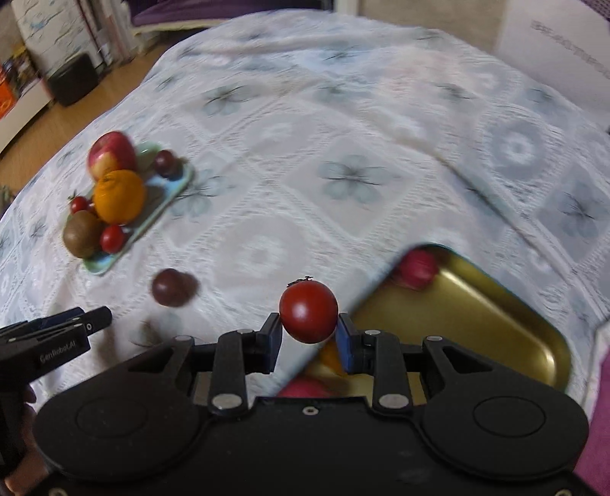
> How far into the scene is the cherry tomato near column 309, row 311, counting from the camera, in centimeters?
Roughly 13.1 cm.
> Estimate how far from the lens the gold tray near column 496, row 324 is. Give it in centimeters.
Looks like 22.6 cm.
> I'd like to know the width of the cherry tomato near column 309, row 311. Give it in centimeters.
I'd put it at 2.9 cm.
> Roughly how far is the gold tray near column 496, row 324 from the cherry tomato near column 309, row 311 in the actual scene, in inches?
Straight line: 8.1 in.
